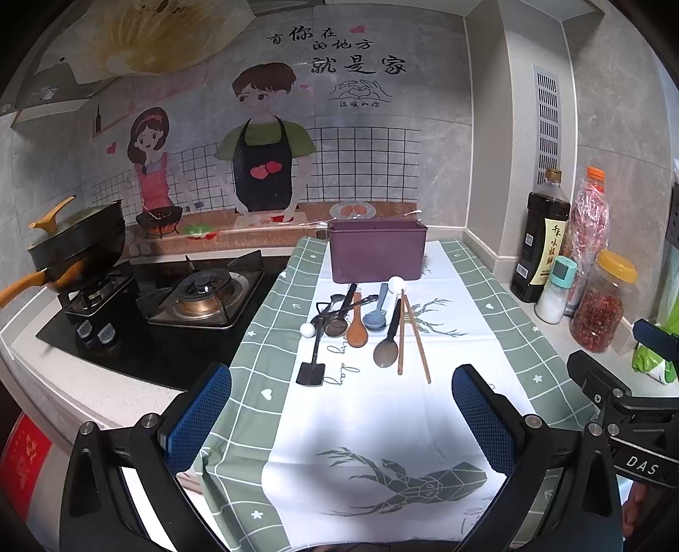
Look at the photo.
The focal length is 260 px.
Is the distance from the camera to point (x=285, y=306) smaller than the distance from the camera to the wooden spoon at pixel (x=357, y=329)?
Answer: Nope.
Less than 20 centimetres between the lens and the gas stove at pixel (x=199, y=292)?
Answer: Nope.
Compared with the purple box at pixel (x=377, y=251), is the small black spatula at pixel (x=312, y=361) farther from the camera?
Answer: Nope.
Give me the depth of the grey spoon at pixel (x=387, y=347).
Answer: 34.9 centimetres.
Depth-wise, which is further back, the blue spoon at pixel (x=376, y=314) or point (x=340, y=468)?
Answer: The blue spoon at pixel (x=376, y=314).
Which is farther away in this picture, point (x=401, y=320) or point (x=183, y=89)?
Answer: Point (x=183, y=89).
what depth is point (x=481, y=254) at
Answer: 54.7 centimetres.
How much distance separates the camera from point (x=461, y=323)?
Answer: 39.2 centimetres.
